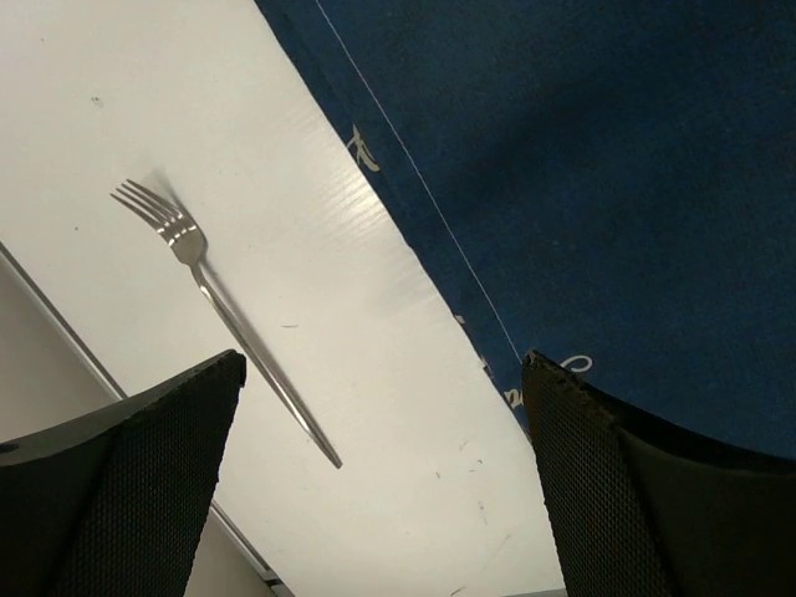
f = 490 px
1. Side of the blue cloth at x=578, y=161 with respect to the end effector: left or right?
right
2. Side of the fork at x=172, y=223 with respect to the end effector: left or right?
left
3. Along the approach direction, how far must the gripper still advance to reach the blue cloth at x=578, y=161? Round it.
10 centimetres
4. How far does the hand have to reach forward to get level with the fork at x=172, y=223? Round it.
14 centimetres
